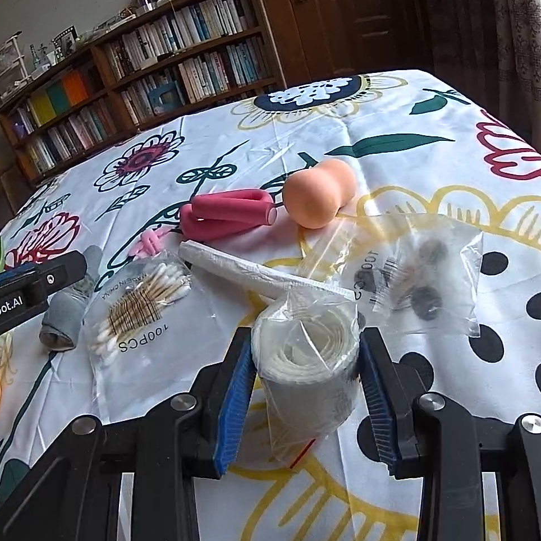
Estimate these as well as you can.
[request] Starting from the centre of the picture, which direction leads toward the grey cloth at (63,318), left or right?
A: left
B: right
[reply] A
[request] Suppose a depth sensor read the pink foam tube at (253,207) as exactly as far away as the white gauze roll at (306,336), and the reading for the white gauze roll was accurate. Was the reading for the pink foam tube too low or too high?
A: too low
B: too high
[reply] A
